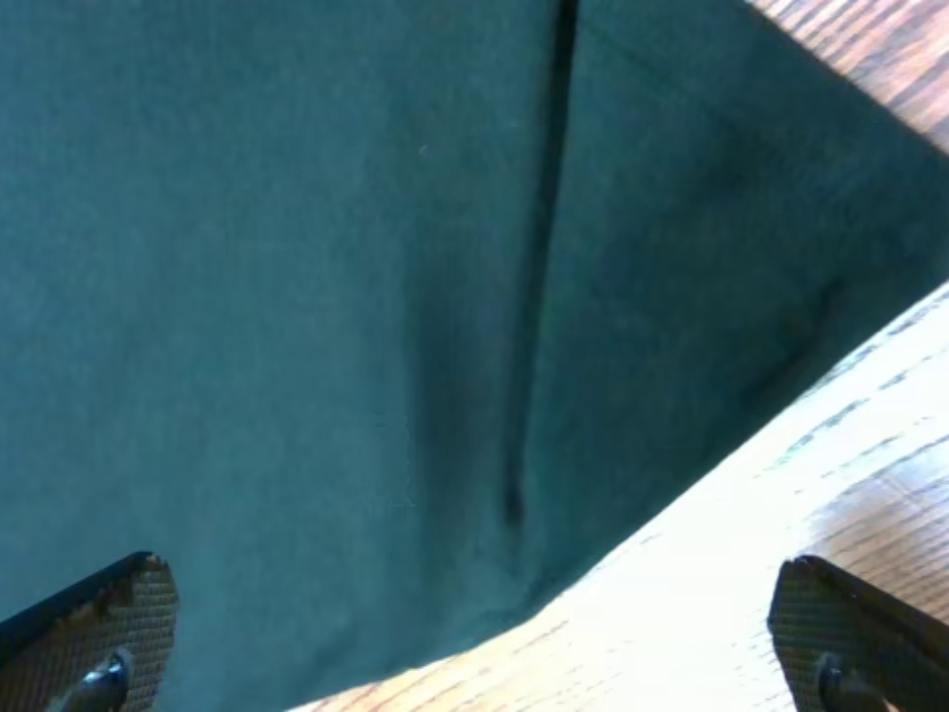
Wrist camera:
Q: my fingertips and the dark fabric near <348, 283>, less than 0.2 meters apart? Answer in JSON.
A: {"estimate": true}
